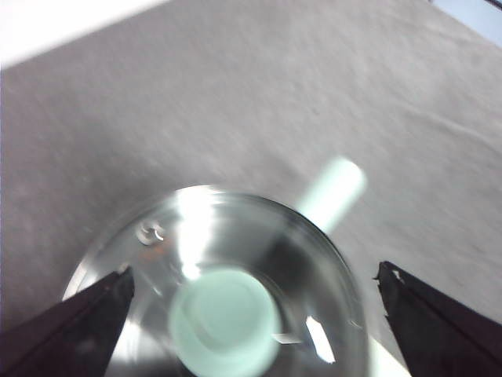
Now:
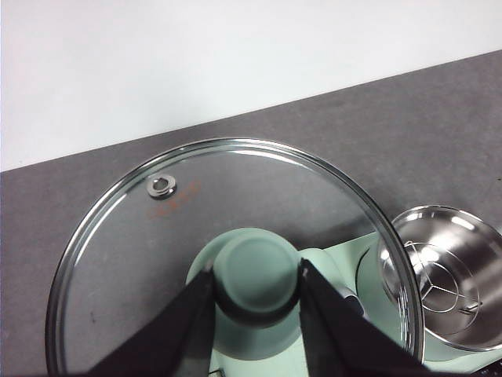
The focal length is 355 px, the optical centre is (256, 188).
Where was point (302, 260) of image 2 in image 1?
on the gripper
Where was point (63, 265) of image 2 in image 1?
moved
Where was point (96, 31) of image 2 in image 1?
out of view
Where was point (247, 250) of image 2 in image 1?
moved
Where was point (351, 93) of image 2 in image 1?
[94, 39]
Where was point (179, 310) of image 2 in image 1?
on the gripper
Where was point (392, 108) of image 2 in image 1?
[160, 50]
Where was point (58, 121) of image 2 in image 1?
out of view
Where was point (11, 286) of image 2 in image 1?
out of view
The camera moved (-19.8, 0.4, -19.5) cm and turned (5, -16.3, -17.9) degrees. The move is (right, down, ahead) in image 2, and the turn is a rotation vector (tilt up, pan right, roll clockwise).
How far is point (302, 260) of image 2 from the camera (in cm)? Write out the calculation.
Match in image 1: it moves with the camera, so can't triangulate
Depth ≈ 12.0 cm
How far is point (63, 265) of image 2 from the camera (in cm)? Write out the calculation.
Match in image 1: it moved, so can't triangulate
Depth ≈ 15.0 cm
